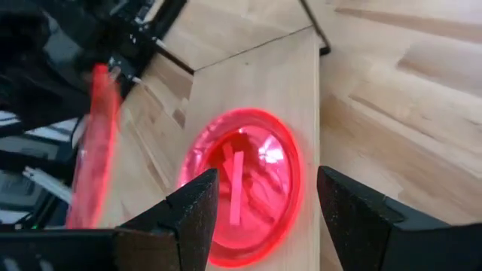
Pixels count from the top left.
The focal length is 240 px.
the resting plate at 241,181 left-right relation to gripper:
Left.
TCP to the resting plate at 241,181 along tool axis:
4.8 inches.
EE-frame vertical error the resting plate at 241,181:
Down 2.9 inches.
